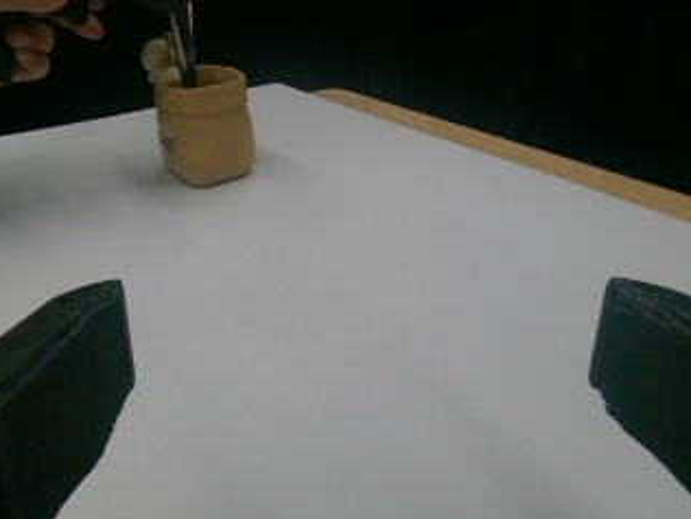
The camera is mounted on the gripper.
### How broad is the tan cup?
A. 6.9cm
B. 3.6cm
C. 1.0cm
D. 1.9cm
A. 6.9cm

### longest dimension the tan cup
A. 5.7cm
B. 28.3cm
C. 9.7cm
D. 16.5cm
C. 9.7cm

